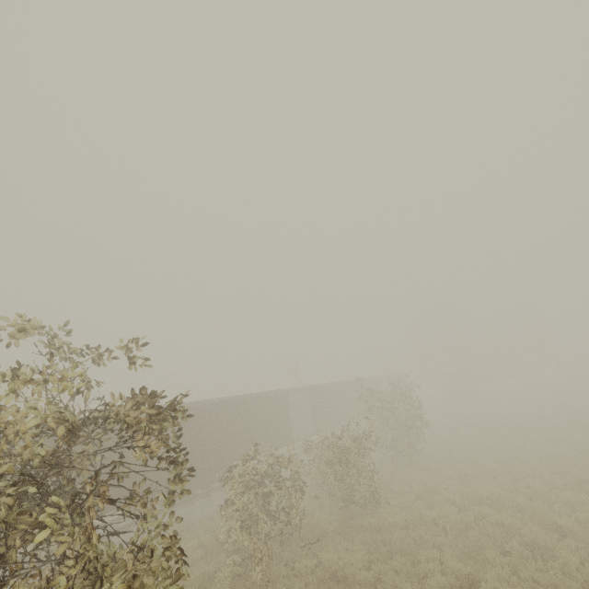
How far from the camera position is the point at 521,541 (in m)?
8.86

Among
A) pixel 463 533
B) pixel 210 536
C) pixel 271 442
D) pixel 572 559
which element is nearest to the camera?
pixel 572 559

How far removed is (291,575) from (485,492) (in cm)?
842

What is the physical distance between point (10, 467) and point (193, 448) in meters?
13.4

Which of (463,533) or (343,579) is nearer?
(343,579)

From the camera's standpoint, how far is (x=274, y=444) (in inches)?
798

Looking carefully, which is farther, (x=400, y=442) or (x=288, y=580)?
(x=400, y=442)

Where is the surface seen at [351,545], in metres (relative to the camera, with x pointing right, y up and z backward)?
(1.85, -8.22, -9.65)

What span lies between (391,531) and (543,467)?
9.00 meters

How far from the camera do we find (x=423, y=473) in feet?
50.0

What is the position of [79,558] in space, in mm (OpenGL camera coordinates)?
(-2537, -3113, -3477)

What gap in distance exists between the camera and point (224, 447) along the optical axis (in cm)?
1720

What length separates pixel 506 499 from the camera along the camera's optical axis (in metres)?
11.6

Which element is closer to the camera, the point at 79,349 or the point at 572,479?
the point at 79,349

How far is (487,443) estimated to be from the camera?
19594 millimetres

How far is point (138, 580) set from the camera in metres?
3.49

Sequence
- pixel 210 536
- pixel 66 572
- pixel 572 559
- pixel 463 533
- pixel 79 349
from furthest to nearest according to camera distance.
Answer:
pixel 210 536 > pixel 463 533 > pixel 572 559 > pixel 79 349 > pixel 66 572

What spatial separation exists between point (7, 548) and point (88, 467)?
10793 mm

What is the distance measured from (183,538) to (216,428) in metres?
5.31

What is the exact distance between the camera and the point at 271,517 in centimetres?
1008

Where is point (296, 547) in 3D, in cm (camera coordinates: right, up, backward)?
(8, -854, -996)
